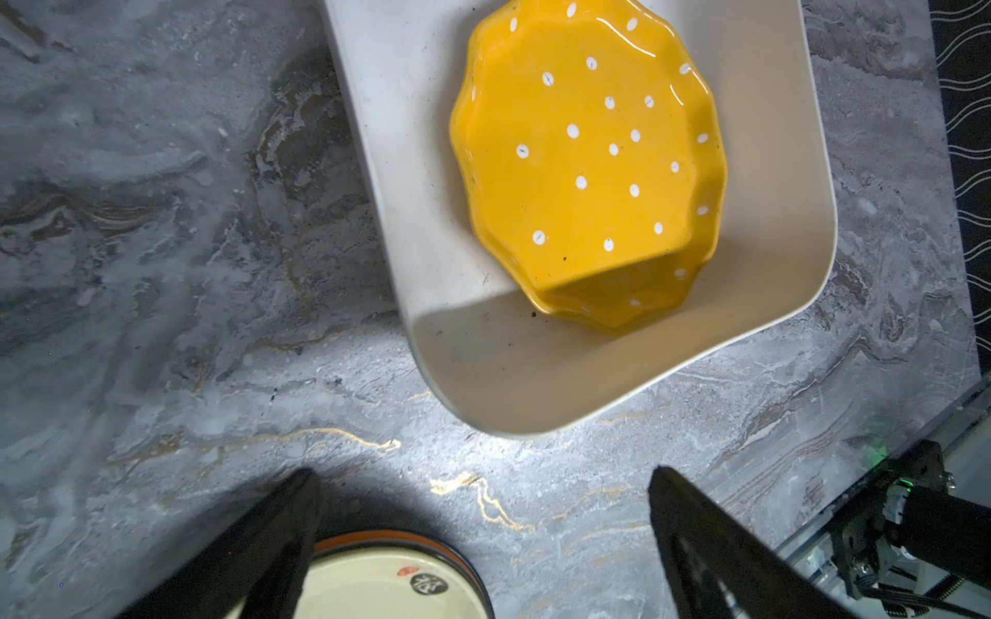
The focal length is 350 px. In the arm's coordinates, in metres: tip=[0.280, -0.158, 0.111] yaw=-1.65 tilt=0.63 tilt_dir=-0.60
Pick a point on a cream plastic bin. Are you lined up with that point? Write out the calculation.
Cream plastic bin: at (390, 37)
Going straight down, the gripper lands at: (419, 404)
Gap right in the picture ≈ -0.019 m
Gap up in the picture ≈ 0.187 m
Picture right, in the arm's axes = (cos(yaw), sin(yaw)) = (cos(-1.65), sin(-1.65)) = (-0.079, -0.997)
Picture up, in the arm's axes = (-sin(yaw), cos(yaw)) = (0.997, -0.079)
Move = gap right · picture right + gap up · picture up = -0.019 · (-0.079, -0.997) + 0.187 · (0.997, -0.079) = (0.188, 0.004) m
Goal = tip + move = (0.280, -0.158) + (0.188, 0.004) = (0.468, -0.154) m
Distance to move = √(0.188² + 0.004²) = 0.188 m
Lined up (within 0.02 m)? 0.188 ≥ 0.02, so no
